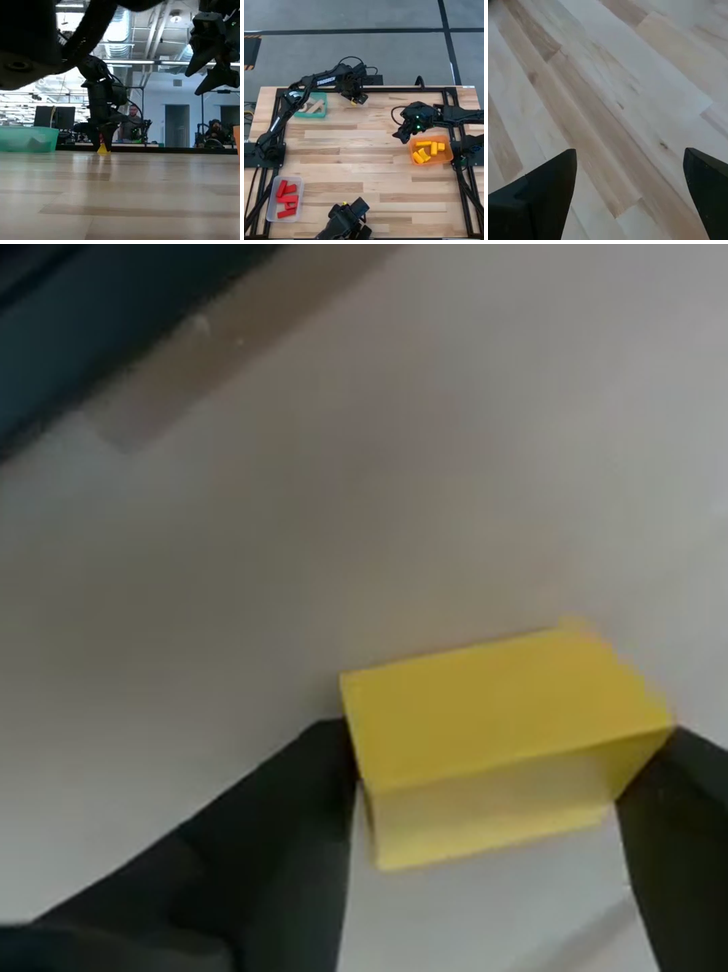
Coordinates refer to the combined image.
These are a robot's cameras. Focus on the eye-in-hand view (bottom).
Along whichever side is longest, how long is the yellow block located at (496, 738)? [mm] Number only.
33
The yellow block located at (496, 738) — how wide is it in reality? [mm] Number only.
23
